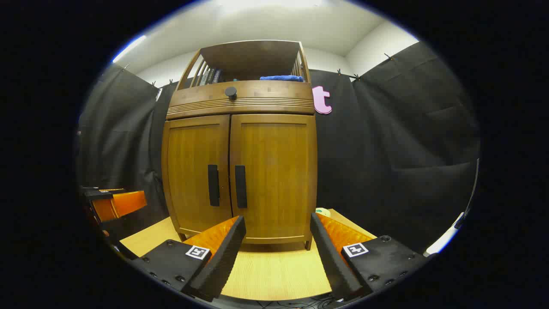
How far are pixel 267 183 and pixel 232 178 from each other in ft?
0.38

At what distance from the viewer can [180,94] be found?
40.2 cm

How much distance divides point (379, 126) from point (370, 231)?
997 millimetres

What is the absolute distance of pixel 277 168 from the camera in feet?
1.41

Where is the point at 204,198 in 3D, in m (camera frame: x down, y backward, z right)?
(0.158, -0.411, -0.245)

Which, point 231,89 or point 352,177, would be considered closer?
point 231,89

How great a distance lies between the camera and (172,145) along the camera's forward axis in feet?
1.30

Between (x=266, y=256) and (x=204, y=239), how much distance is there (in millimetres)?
537

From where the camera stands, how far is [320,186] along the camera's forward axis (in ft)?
3.38

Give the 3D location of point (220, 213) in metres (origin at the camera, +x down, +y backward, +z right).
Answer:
(0.223, -0.419, -0.195)

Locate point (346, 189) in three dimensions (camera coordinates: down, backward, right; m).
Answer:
(0.301, -1.013, 0.597)

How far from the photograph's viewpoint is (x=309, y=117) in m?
0.44

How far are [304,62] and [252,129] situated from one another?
1.592 ft

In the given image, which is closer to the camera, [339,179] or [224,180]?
[224,180]

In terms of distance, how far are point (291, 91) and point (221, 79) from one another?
1.778 feet

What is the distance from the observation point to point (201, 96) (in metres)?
0.41

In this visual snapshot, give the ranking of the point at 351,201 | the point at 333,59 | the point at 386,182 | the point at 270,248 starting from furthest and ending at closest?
the point at 333,59 > the point at 351,201 > the point at 386,182 > the point at 270,248

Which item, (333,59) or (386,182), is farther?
(333,59)

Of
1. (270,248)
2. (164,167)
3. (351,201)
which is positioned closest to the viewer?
(164,167)

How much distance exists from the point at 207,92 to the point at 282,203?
0.53 meters

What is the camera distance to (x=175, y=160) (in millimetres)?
398

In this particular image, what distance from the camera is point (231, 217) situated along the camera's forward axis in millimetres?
426

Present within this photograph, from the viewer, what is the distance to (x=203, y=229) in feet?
1.36
